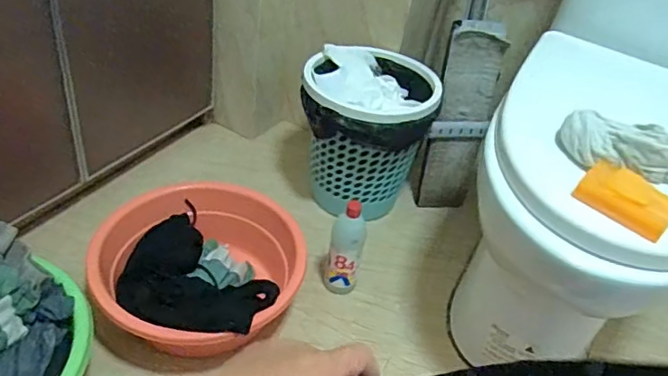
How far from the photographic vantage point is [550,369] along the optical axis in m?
0.357

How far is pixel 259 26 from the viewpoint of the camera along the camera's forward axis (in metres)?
1.140

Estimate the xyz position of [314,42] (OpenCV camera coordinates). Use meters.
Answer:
(-0.042, -0.316, 1.201)

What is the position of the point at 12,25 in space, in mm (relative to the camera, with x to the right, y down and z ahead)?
(-500, -252, 857)

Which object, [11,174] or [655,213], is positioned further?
[11,174]

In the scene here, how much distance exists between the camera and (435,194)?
3.859ft

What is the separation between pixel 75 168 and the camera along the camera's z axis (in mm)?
1020

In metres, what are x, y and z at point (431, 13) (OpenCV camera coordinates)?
(0.211, -0.377, 1.190)

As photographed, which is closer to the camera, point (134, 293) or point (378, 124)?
point (134, 293)

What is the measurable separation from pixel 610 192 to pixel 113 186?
90.6 centimetres

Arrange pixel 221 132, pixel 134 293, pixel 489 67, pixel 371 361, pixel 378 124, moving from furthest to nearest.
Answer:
1. pixel 221 132
2. pixel 489 67
3. pixel 378 124
4. pixel 134 293
5. pixel 371 361

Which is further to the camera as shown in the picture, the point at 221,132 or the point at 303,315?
the point at 221,132

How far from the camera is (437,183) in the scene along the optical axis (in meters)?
1.165

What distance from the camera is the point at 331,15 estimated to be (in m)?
1.154

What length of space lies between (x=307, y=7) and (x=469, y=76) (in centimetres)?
36.6

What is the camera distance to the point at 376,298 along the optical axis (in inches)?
39.56

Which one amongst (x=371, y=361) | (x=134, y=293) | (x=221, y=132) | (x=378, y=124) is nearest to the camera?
(x=371, y=361)

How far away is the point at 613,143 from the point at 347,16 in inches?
25.47

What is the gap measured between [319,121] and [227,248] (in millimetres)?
284

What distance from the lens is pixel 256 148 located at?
1.317 meters

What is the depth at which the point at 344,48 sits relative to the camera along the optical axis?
3.623ft

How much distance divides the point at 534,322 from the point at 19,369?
2.374 ft

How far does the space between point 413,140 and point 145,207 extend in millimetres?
500
